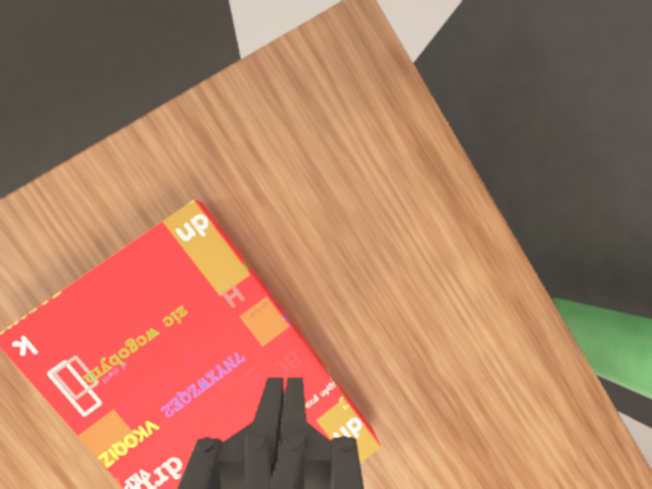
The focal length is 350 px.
closest between point (534, 22) and the book at (171, 353) = book at (171, 353)
closest between point (368, 129) and point (192, 424) = point (192, 424)
closest between point (113, 387) and point (651, 448) = point (113, 387)
Euclidean the book at (171, 353)–point (368, 129) (centimeters) = 22
lens-to-point (40, 409) distance (centimeters) = 25
range to point (345, 42) (centimeters) = 27
distance from point (192, 424) to point (534, 22) (centimeters) = 56
